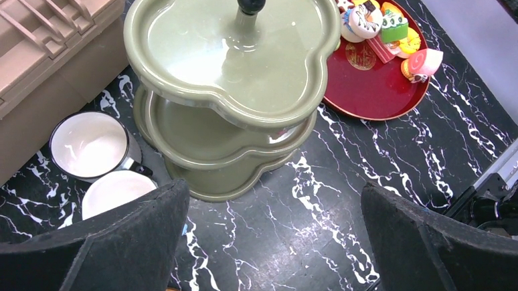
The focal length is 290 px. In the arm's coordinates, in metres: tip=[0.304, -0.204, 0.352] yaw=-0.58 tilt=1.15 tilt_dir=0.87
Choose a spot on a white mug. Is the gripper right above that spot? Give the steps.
White mug: pixel (123, 186)
Spot straight below the gripper: (222, 212)
Gap right in the picture ≈ -0.125 m
Gap up in the picture ≈ 0.022 m
Picture right, in the arm's axes = (cos(yaw), sin(yaw)) = (cos(-0.58), sin(-0.58)) = (0.836, -0.548)
Picture up, in the arm's axes = (-sin(yaw), cos(yaw)) = (0.548, 0.836)
Move = gap right · picture right + gap up · picture up = -0.125 · (0.836, -0.548) + 0.022 · (0.548, 0.836) = (-0.092, 0.087) m
Goal = tip + move = (0.304, -0.204) + (-0.092, 0.087) = (0.212, -0.117) m
Distance to move = √((-0.092)² + 0.087²) = 0.127 m
Lined up (within 0.02 m)? 0.127 ≥ 0.02, so no
